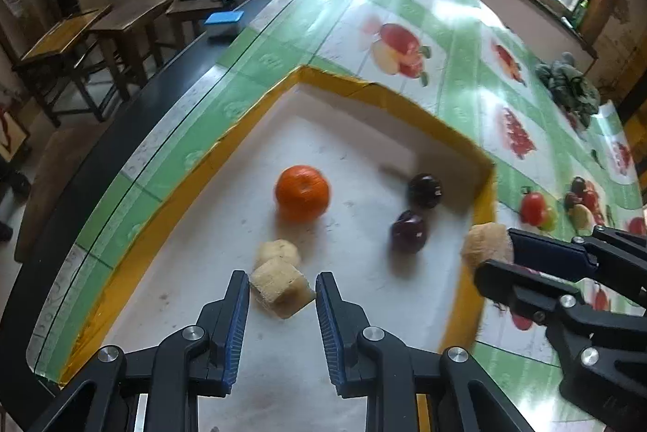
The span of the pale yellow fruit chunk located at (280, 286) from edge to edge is 2.0 centimeters.
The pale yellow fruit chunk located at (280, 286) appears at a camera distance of 11.4 centimeters.
